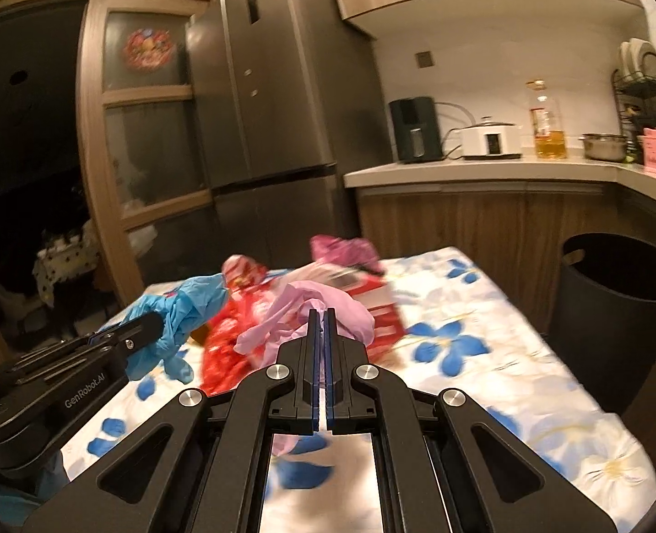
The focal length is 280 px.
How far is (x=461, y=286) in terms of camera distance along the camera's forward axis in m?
0.420

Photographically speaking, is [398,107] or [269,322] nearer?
[269,322]

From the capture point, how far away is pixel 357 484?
162mm

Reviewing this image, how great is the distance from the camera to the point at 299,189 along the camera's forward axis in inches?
38.68

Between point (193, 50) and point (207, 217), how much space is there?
934mm

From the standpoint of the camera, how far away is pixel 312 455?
0.192m

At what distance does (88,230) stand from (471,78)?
2.236m

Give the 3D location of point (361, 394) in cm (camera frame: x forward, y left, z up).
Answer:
(7.9, -1.0, -3.9)

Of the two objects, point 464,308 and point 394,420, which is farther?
point 464,308

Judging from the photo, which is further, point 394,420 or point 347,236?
point 347,236

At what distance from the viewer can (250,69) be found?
867 millimetres

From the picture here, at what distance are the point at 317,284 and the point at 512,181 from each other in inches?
33.01

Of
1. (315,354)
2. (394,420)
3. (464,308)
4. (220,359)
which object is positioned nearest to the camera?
(394,420)

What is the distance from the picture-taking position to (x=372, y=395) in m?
0.077

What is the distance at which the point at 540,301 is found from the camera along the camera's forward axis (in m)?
0.767

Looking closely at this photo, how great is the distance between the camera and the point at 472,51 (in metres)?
0.925

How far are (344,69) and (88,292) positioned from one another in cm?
253.1

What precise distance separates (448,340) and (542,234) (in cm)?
69.9

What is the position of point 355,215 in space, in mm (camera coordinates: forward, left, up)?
(1061, -105, 194)

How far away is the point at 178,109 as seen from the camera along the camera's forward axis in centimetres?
114.8

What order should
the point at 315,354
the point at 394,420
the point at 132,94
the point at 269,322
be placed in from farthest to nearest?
the point at 132,94, the point at 269,322, the point at 315,354, the point at 394,420

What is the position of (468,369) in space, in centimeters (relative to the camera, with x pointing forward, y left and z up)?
(24.5, -14.4, -10.7)

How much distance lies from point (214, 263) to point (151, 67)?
1.160 metres
